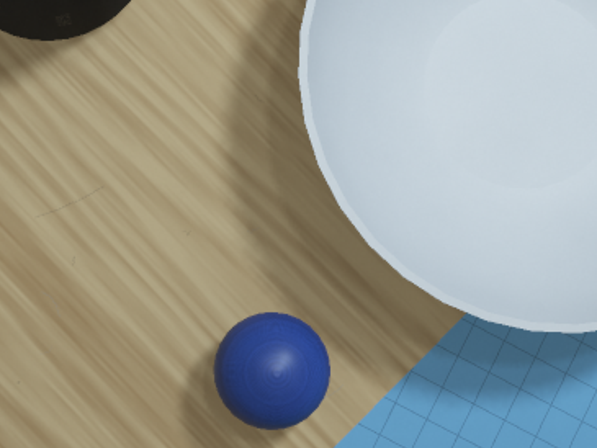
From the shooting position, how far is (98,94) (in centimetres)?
52.2

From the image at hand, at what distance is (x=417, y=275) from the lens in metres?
0.477

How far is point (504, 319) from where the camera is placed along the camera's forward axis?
47.9cm

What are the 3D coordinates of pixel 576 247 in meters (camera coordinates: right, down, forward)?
(0.105, 0.009, 0.523)

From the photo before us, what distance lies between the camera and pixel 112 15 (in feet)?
1.683

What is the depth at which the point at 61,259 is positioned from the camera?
517 mm

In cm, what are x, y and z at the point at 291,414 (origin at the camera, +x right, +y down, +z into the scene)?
(-0.2, 6.8, 48.8)

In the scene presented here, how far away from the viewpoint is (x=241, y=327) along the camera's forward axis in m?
0.493

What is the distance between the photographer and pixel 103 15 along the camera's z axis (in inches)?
19.81

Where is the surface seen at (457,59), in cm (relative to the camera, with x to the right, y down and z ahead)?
(6.2, -6.4, 53.4)

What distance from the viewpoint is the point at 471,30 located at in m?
0.536

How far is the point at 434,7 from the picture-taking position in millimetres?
533
